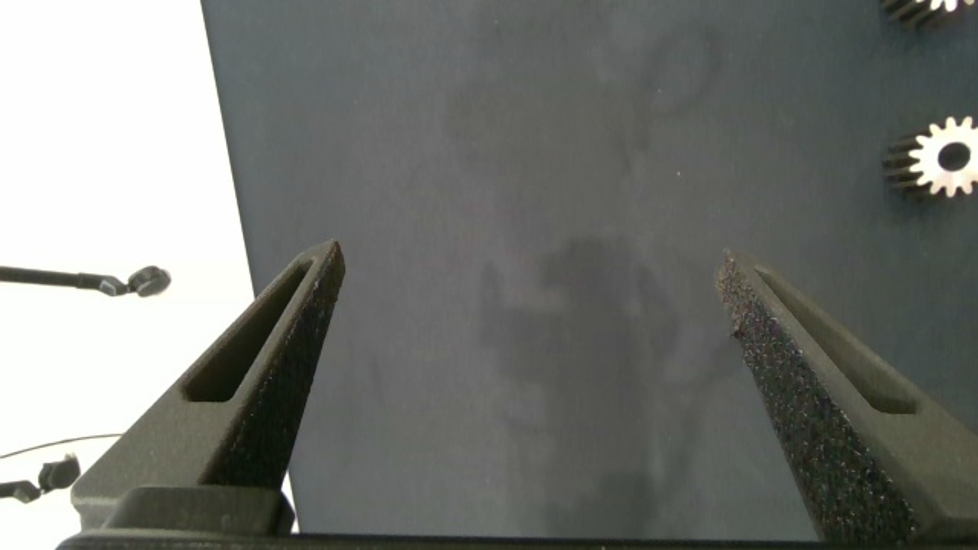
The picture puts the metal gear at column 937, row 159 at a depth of 10.5 in.
